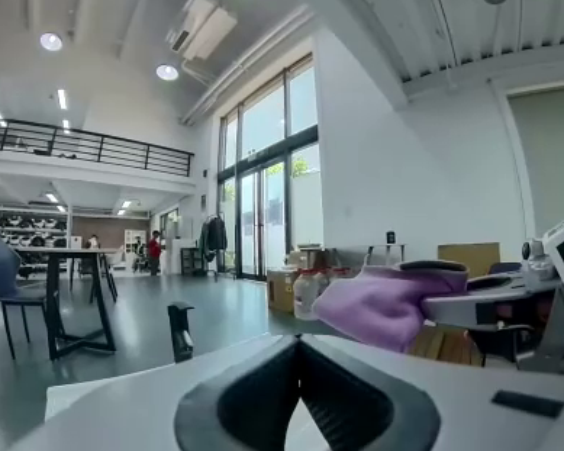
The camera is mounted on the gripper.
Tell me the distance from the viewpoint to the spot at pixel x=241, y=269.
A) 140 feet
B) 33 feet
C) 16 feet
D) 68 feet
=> C)
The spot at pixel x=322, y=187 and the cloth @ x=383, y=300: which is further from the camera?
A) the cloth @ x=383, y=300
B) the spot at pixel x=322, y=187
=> B)
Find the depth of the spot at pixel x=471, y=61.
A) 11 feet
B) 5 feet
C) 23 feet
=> B)
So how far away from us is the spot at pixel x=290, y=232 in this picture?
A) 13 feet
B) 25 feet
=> A)
